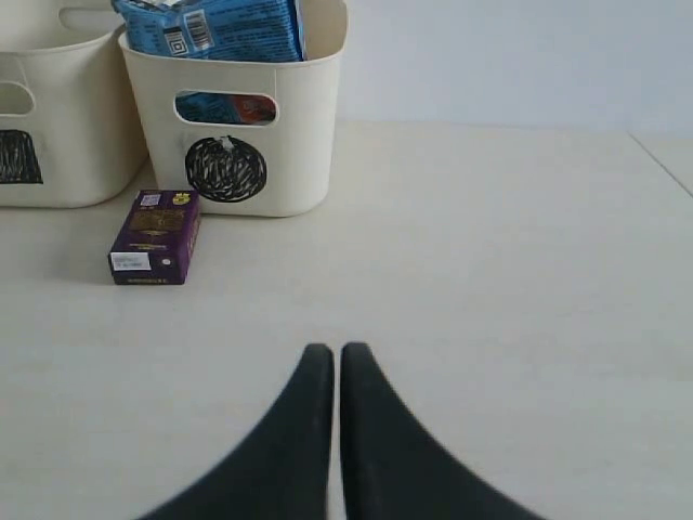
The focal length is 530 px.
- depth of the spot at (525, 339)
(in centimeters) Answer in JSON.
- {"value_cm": 36.6}
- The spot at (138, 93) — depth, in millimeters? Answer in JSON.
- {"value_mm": 415}
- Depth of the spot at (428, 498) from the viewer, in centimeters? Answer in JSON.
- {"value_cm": 6.3}
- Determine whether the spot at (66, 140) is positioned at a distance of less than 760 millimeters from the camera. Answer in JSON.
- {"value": true}
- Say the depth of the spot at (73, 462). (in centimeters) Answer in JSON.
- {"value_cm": 28.2}
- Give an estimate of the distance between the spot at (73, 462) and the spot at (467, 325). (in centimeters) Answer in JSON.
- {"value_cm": 25.2}
